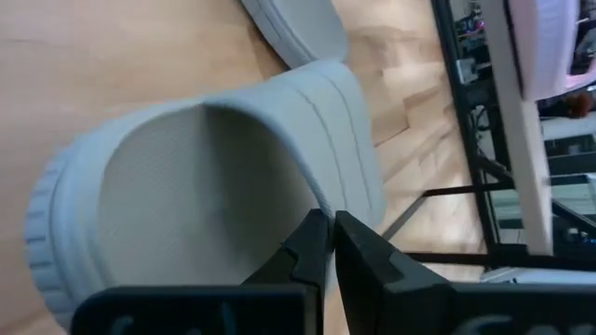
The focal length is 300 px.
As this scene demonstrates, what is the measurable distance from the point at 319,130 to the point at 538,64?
0.29m

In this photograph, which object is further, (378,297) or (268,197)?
(268,197)

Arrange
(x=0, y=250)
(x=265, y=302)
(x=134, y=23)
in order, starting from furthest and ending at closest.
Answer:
1. (x=134, y=23)
2. (x=0, y=250)
3. (x=265, y=302)

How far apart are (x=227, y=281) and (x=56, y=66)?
11.5 cm

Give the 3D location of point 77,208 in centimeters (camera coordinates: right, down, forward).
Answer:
(-5.9, 1.0, 7.8)

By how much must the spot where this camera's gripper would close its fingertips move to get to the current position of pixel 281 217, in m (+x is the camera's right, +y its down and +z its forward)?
(-0.019, 0.002, 0.027)

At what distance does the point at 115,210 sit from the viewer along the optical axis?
88mm

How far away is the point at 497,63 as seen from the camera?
300 mm

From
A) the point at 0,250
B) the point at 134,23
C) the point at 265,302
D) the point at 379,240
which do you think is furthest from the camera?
the point at 134,23

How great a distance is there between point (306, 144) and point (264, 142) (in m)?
0.03

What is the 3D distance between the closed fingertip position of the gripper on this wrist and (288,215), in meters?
0.03

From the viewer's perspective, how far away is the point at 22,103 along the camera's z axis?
11.7cm

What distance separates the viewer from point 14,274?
0.11 metres

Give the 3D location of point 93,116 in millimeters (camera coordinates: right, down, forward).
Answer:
(-92, -24, 133)

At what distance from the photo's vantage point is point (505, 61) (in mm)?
297

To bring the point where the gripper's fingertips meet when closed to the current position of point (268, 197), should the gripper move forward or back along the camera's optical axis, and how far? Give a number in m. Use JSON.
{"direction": "forward", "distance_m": 0.025}

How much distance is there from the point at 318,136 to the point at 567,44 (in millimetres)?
299

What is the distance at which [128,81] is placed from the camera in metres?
0.14

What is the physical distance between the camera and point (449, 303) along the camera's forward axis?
3.5cm

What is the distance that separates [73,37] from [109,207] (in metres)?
0.09

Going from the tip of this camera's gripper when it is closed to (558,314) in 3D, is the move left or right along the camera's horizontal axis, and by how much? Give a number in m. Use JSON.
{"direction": "right", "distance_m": 0.020}

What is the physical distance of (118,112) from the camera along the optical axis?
0.459 ft

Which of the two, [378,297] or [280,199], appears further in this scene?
[280,199]

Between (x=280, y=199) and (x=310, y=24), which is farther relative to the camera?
(x=310, y=24)

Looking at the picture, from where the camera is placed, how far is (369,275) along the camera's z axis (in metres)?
0.06

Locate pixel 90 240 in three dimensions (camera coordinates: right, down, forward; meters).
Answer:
(-0.056, 0.019, 0.079)
